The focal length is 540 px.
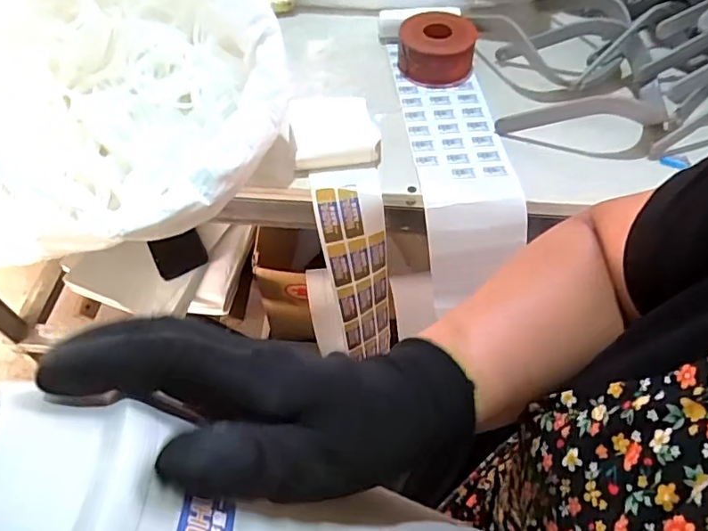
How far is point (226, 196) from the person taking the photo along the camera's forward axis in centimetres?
51.1

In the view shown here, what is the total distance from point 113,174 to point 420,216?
1.080 ft

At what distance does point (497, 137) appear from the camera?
0.636 metres

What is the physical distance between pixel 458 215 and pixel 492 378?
333 mm

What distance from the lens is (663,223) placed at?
10.58 inches

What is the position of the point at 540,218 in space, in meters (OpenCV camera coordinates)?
(0.208, -0.052, 0.593)

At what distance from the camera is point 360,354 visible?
0.768 m

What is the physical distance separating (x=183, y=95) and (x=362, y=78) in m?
0.244

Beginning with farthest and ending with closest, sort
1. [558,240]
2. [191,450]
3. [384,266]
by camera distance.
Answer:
[384,266] → [558,240] → [191,450]

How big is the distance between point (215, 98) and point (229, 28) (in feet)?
0.239

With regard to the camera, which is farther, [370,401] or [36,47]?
[36,47]

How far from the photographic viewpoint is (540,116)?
1.989 feet

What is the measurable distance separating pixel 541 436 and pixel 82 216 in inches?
15.46

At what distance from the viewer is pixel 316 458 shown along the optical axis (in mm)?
201

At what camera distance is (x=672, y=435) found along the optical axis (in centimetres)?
20.2

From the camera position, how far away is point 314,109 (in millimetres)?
635

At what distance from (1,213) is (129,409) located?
0.370 metres

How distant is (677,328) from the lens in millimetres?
225

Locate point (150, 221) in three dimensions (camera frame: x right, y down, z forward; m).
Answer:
(-0.176, -0.038, 0.471)

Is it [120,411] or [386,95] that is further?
[386,95]

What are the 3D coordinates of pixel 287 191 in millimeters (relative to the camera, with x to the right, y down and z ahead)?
(-74, -82, 596)

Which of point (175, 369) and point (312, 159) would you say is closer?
point (175, 369)

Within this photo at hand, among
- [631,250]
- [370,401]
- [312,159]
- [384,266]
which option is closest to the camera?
[370,401]
